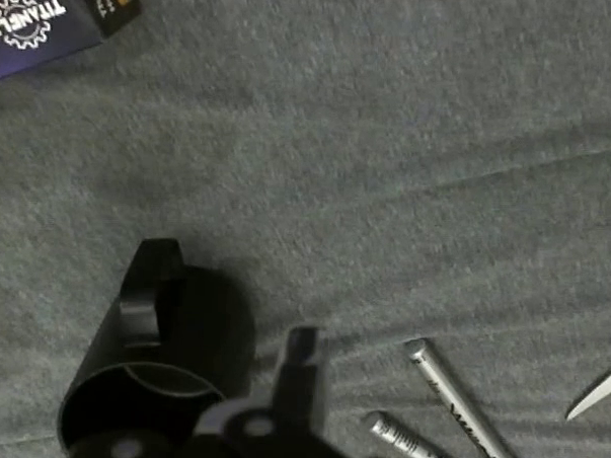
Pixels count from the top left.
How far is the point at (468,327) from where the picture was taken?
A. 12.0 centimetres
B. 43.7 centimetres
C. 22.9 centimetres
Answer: B.
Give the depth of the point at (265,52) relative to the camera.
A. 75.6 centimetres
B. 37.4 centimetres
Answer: B.
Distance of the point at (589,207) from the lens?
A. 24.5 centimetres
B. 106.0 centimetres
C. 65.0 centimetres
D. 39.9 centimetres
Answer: D.
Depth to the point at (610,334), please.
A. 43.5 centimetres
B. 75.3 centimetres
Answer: A.
